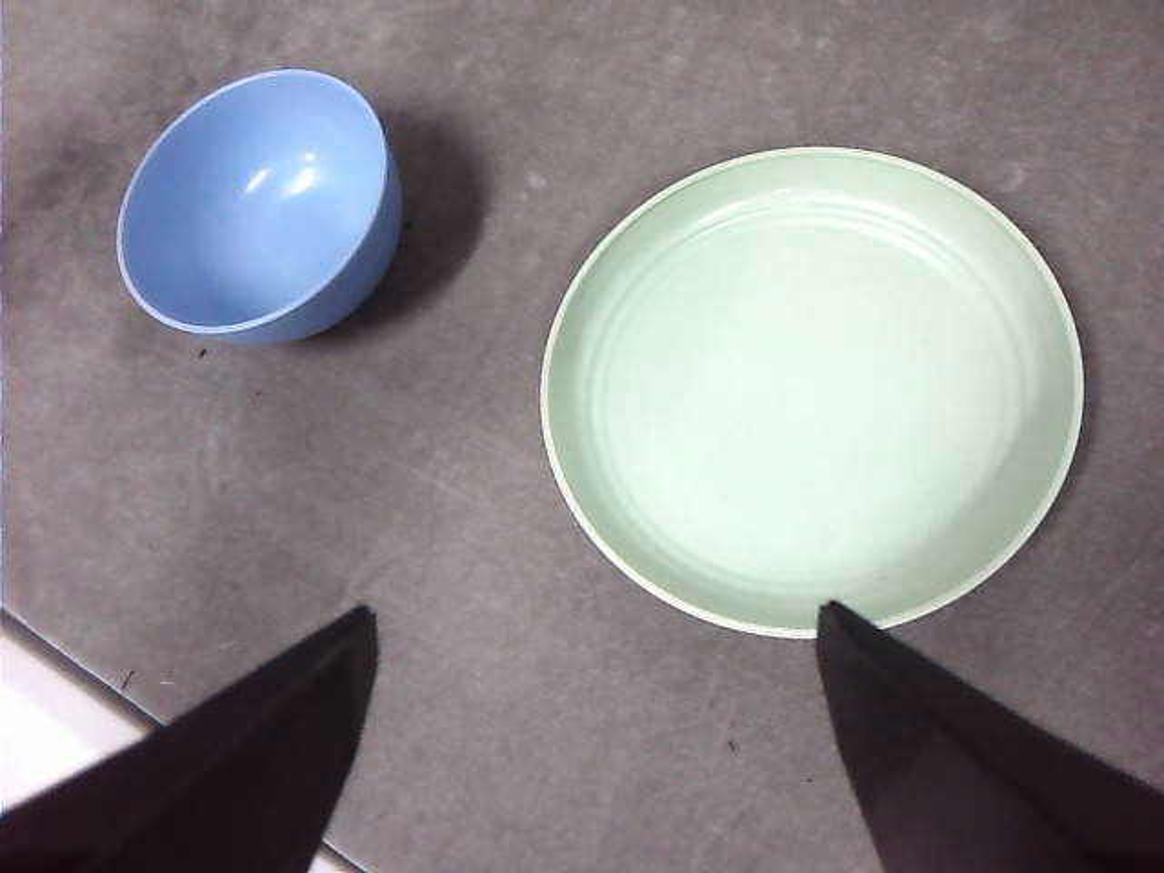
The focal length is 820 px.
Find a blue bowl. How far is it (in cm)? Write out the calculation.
Position in the image: (260, 219)
Endpoints: (122, 206), (401, 206)
Apparent span = 401 - 122 = 279 px
Physical span ≈ 13.2 cm
Depth = focal length · physical span / apparent span = 820 · 13.2 / 279 = 38.8 cm
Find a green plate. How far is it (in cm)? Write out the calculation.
Position in the image: (813, 368)
Endpoints: (542, 391), (1081, 391)
Apparent span = 1081 - 542 = 539 px
Physical span ≈ 20.0 cm
Depth = focal length · physical span / apparent span = 820 · 20.0 / 539 = 30.4 cm
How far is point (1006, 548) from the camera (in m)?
0.282
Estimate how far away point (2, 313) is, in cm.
45.6
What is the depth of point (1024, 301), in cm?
31.3
